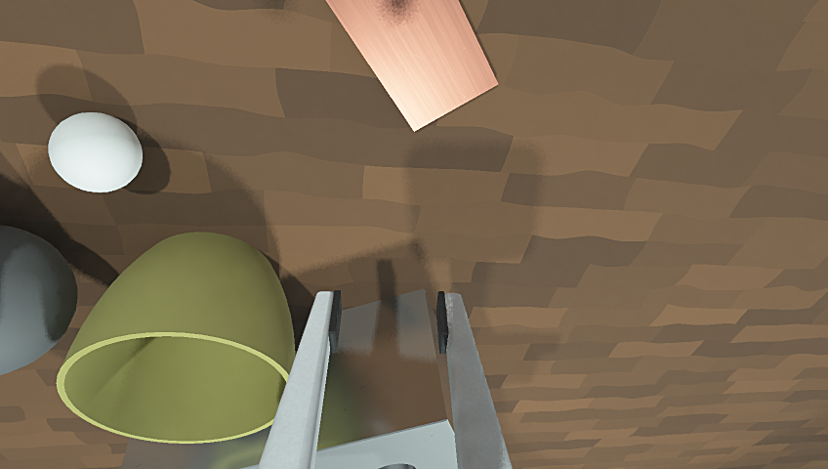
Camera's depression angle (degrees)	46
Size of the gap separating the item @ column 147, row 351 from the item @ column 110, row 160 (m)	0.031
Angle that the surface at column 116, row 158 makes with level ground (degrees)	51
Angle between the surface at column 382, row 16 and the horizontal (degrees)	0
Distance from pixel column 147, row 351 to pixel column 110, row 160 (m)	0.105
